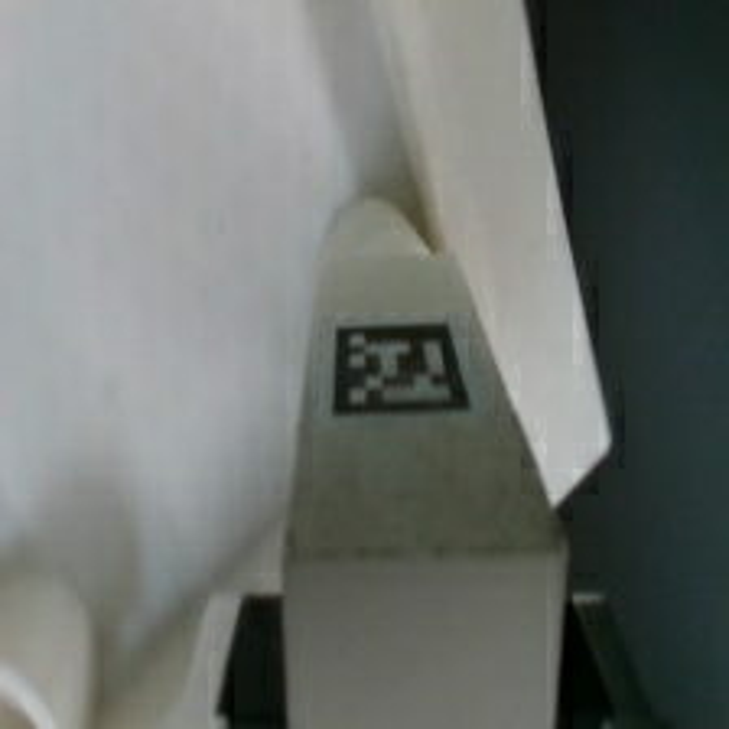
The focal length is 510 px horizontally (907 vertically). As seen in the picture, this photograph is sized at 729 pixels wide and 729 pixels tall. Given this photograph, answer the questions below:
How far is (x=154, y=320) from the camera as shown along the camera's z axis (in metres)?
0.140

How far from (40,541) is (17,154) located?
2.40 inches

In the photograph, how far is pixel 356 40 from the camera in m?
0.135

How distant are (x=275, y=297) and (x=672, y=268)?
12.3 centimetres

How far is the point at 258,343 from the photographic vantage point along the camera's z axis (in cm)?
14.5

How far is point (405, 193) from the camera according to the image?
14.4 centimetres

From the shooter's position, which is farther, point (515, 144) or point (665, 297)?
point (665, 297)

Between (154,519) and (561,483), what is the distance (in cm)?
11.5

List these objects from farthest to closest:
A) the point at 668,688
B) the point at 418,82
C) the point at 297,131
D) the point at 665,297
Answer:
the point at 668,688 → the point at 665,297 → the point at 297,131 → the point at 418,82

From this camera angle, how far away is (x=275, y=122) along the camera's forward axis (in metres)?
0.136

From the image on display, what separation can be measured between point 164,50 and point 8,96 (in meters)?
0.038

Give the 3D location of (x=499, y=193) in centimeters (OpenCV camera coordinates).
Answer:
(3.0, -2.2, 12.0)

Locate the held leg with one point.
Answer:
(405,489)

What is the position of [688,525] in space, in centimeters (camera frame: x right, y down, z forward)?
(11.1, 3.3, 18.0)

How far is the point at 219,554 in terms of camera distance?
0.508 ft

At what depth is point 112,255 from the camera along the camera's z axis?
0.136 metres

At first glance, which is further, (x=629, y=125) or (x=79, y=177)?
(x=629, y=125)

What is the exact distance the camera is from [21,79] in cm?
12.5
